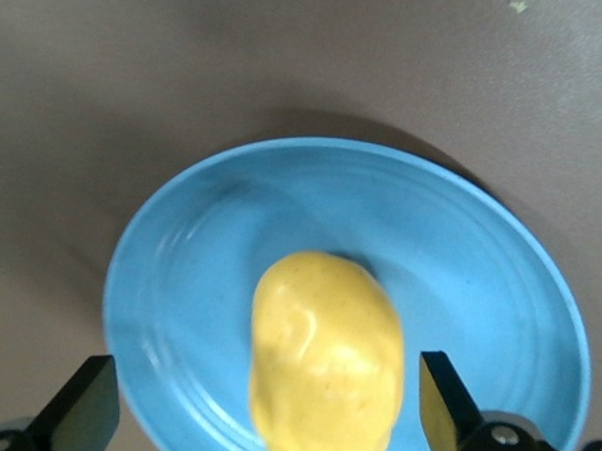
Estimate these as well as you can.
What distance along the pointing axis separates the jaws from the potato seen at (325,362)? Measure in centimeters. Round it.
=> 1 centimeter
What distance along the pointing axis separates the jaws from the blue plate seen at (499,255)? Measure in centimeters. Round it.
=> 3 centimeters
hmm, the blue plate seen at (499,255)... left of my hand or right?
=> Right
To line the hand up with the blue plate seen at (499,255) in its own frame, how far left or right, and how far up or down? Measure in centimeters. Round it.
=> Right by 8 centimeters, up by 3 centimeters
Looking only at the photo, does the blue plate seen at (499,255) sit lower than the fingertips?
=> No
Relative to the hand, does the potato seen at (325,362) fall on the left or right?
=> Right
